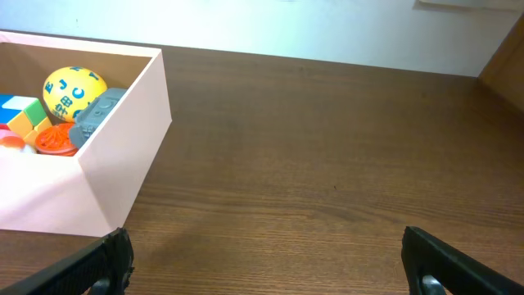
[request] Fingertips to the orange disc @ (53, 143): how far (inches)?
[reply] 11.6
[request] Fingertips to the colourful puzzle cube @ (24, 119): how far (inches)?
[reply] 12.7
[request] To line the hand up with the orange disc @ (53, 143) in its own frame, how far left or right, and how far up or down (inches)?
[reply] left 8.8, down 1.7
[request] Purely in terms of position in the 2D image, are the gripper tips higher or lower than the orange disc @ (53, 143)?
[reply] lower
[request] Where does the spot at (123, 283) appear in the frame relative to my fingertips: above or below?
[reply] below
